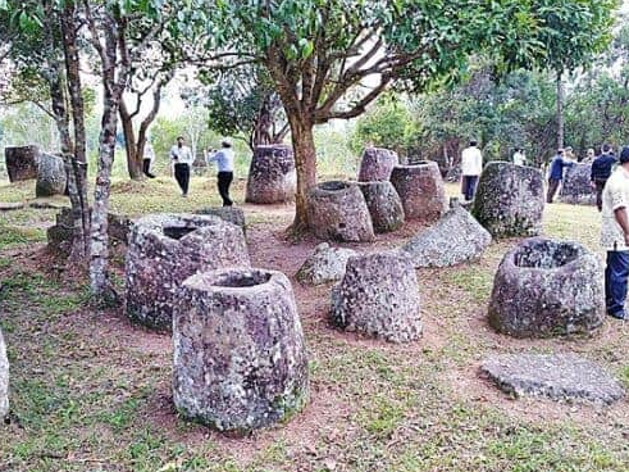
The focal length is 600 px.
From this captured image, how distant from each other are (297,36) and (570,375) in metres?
3.78

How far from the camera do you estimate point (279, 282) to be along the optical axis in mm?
4021

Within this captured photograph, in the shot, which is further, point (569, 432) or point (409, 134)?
point (409, 134)

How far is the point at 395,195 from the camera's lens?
9895mm

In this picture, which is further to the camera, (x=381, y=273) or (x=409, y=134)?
(x=409, y=134)

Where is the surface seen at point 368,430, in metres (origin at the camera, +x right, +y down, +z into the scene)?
(0.35, 1.26, 3.89)

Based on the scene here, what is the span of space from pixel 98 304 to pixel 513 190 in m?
5.96

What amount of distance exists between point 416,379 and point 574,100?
20.8 meters

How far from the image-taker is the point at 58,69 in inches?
270

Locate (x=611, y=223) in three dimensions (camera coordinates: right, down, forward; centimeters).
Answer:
(279, -11, 556)

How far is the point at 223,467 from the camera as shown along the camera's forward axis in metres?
3.49

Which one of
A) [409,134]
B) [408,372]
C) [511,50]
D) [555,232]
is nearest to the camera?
[408,372]

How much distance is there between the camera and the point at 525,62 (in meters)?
7.30

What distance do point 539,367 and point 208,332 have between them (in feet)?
8.80

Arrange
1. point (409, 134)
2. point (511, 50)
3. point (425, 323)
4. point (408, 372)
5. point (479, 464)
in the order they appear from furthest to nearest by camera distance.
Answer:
point (409, 134)
point (511, 50)
point (425, 323)
point (408, 372)
point (479, 464)

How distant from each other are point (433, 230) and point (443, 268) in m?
0.57

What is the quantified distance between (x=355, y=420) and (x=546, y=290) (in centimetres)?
240

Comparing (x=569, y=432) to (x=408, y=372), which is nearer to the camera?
(x=569, y=432)

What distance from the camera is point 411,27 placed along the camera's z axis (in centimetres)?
658

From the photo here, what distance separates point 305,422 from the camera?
155 inches

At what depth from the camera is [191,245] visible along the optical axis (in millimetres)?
5320

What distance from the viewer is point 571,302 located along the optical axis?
5.36 metres

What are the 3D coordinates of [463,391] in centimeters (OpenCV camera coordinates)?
(111, 116, 446)
